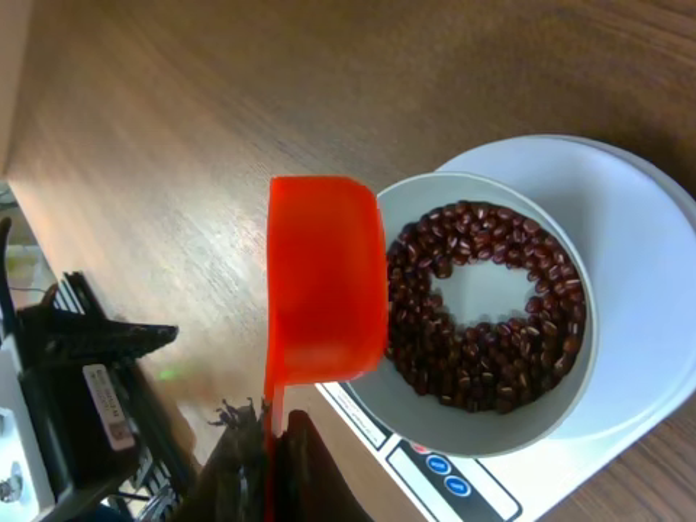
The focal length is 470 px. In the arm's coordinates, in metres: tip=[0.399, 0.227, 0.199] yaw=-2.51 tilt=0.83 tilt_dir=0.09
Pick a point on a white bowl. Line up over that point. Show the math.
White bowl: pixel (485, 290)
Going straight down, the gripper lands at: (523, 328)
Gap right in the picture ≈ -0.019 m
Gap up in the picture ≈ 0.015 m
Picture right, in the arm's axes = (cos(yaw), sin(yaw)) = (cos(-2.51), sin(-2.51)) = (-0.807, -0.590)
Picture up, in the arm's axes = (-sin(yaw), cos(yaw)) = (0.590, -0.807)
Move = gap right × picture right + gap up × picture up = -0.019 × (-0.807, -0.590) + 0.015 × (0.590, -0.807) = (0.024, -0.001) m
New position = tip + move = (0.399, 0.227) + (0.024, -0.001) = (0.423, 0.226) m
Distance to move = √(0.024² + (-0.001)²) = 0.024 m
Lined up to begin with (within 0.02 m)? 0.024 ≥ 0.02, so no
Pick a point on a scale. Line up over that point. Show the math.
Scale: pixel (637, 225)
Going straight down, the gripper lands at: (523, 328)
Gap right in the picture ≈ 0.039 m
Gap up in the picture ≈ 0.045 m
Picture right, in the arm's axes = (cos(yaw), sin(yaw)) = (cos(-2.51), sin(-2.51)) = (-0.807, -0.590)
Picture up, in the arm's axes = (-sin(yaw), cos(yaw)) = (0.590, -0.807)
Move = gap right × picture right + gap up × picture up = 0.039 × (-0.807, -0.590) + 0.045 × (0.590, -0.807) = (-0.005, -0.059) m
New position = tip + move = (0.399, 0.227) + (-0.005, -0.059) = (0.394, 0.168) m
Distance to move = √((-0.005)² + (-0.059)²) = 0.059 m
Lined up to begin with (within 0.02 m)? 0.059 ≥ 0.02, so no
